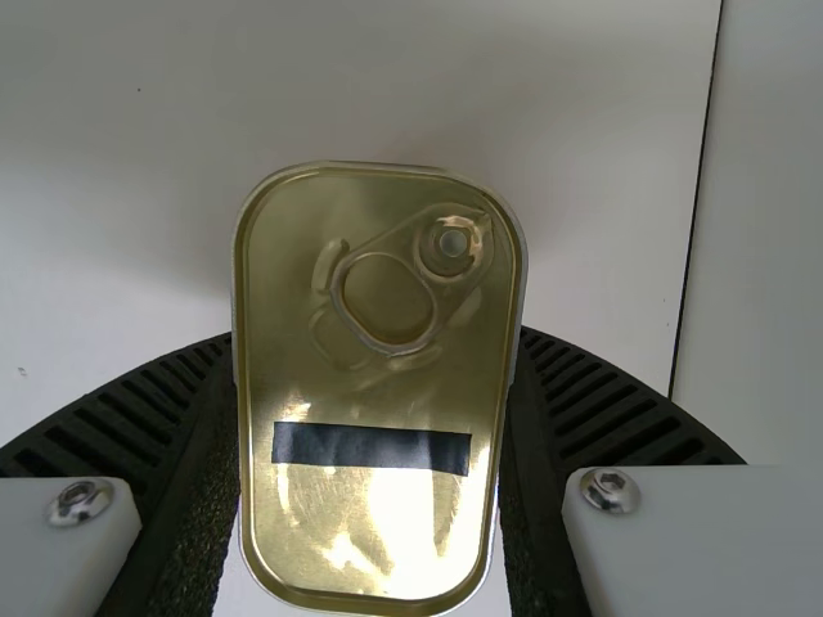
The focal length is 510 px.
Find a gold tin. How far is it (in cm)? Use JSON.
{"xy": [381, 273], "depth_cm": 9.2}
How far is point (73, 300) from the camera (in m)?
0.149
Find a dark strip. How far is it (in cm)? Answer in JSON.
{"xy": [301, 442], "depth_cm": 9.8}
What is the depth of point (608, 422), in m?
0.083
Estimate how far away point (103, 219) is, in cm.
14.6
